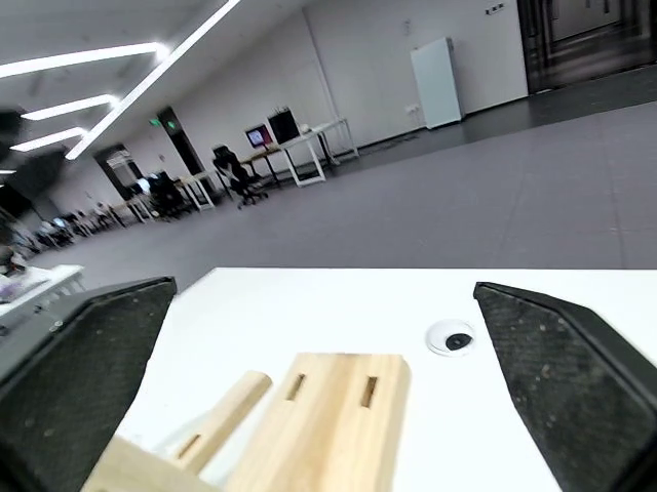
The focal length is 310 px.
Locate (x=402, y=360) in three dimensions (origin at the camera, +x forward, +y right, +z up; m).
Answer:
(0.338, 0.083, -0.104)

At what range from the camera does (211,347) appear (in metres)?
0.511

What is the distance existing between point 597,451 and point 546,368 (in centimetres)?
1.7

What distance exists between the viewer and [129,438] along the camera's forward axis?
1.280 ft

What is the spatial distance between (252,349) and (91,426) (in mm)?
421

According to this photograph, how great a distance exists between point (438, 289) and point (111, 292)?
0.409 metres

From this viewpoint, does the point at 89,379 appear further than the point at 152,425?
No

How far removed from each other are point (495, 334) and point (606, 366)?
35mm

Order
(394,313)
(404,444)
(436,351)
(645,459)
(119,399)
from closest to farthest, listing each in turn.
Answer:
1. (645,459)
2. (119,399)
3. (404,444)
4. (436,351)
5. (394,313)

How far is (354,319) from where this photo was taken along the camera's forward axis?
0.438m

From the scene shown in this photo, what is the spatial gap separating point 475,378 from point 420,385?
0.051 metres

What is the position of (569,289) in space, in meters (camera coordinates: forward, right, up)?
(0.343, 0.266, -0.027)

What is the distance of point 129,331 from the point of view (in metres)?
0.075

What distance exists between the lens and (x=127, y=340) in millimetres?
74

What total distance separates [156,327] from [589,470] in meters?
0.102

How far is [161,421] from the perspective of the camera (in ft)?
1.299

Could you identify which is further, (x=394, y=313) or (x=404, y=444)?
(x=394, y=313)

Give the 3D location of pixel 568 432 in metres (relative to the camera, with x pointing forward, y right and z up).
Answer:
(0.061, 0.048, -0.033)

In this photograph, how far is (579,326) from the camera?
6.1 cm

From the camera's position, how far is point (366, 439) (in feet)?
0.888

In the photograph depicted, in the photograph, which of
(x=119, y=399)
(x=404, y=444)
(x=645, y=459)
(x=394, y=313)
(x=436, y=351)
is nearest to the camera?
(x=645, y=459)

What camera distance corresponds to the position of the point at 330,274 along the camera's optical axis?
0.581m
